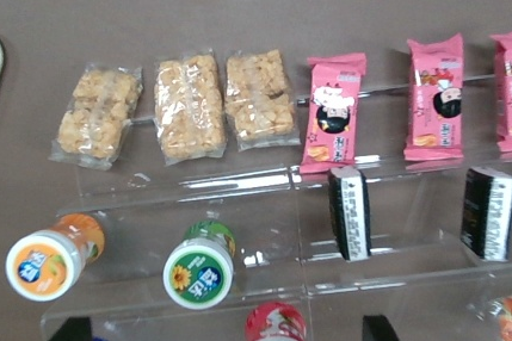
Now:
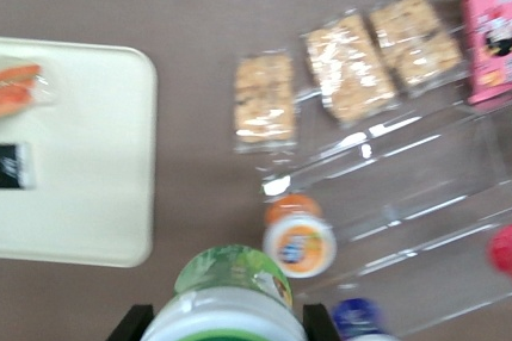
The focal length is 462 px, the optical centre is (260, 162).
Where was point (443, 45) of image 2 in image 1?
[280, 107]
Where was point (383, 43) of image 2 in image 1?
[228, 90]
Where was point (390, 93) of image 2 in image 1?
[218, 141]
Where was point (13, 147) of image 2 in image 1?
out of view
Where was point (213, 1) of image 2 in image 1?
[80, 5]
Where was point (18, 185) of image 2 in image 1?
out of view
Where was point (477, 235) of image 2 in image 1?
hidden
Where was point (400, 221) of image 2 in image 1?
hidden
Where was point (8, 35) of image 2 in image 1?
out of view
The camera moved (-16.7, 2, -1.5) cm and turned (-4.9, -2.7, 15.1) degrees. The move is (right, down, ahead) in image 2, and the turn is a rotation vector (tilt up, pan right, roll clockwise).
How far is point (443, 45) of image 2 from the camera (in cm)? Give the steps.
Same point in image 1: (280, 107)
Lens distortion: small
With the camera's turn undone = (280, 107) rotated by (4.9, 2.7, -15.1) degrees = (282, 60)
Shift in x = 282 - 443 = -161 px
Pixels from centre = 282 - 260 = 22 px
Depth = (focal length · move right - pixels from centre · move ahead) / shift = (462 · (-16.7) - 22 · (-1.5)) / (-161) = (-7715.4 - (-33)) / (-161) = -7682.4 / (-161) = 47.7 cm
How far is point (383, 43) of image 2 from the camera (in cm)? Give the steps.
Same point in image 1: (228, 90)
Lens distortion: small
With the camera's turn undone = (228, 90) rotated by (4.9, 2.7, -15.1) degrees = (226, 58)
Shift in x = 226 - 383 = -157 px
Pixels from centre = 226 - 260 = -34 px
Depth = (focal length · move right - pixels from centre · move ahead) / shift = (462 · (-16.7) - (-34) · (-1.5)) / (-157) = (-7715.4 - 51) / (-157) = -7766.4 / (-157) = 49.5 cm
